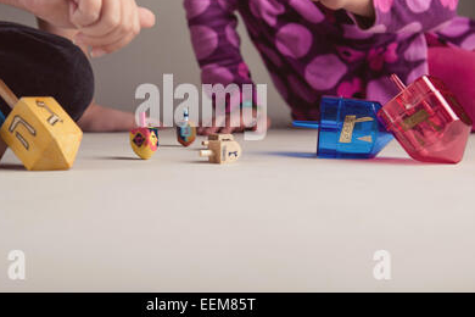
[request] Could you work out the distance between the yellow wooden dreidel @ <39, 131> and the pink plastic dreidel @ <428, 121>? Give it in inches.
[reply] 11.8 inches.
[request] How far from the small white dreidel @ <221, 149> is the small blue dreidel @ <348, 129>? Give it in inches.
[reply] 4.3 inches.
[request] Work out how far the small blue dreidel @ <348, 129> is from the camera's viewpoint. Give it in inches.
[reply] 32.9 inches.
